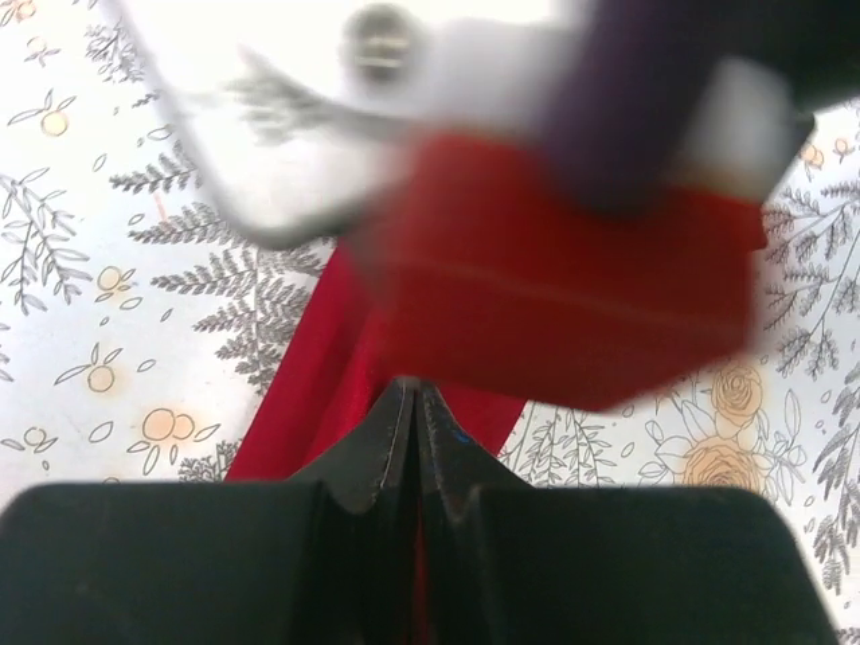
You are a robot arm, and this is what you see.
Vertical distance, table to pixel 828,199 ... 0 in
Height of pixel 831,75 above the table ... 5 in
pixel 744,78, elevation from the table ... 5 in
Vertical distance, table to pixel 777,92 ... 5 in
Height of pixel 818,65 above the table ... 5 in
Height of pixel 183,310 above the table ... 0 in
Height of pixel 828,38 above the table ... 5 in
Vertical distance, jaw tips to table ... 2 in
